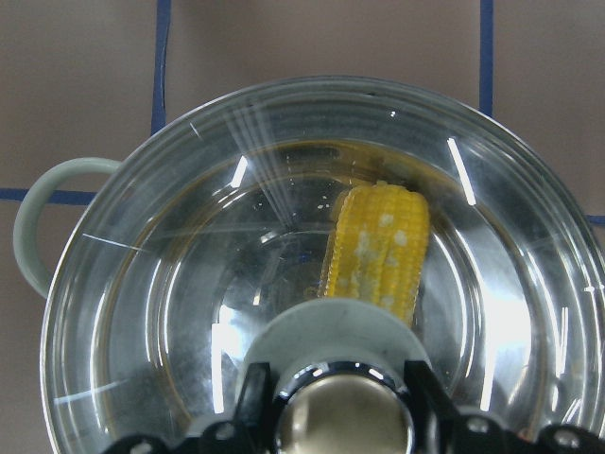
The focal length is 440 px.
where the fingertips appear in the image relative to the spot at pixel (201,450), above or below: above
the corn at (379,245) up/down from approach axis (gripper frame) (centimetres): up 4.3
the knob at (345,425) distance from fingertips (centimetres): 3.6
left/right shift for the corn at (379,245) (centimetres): right 2.6
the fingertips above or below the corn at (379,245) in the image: below
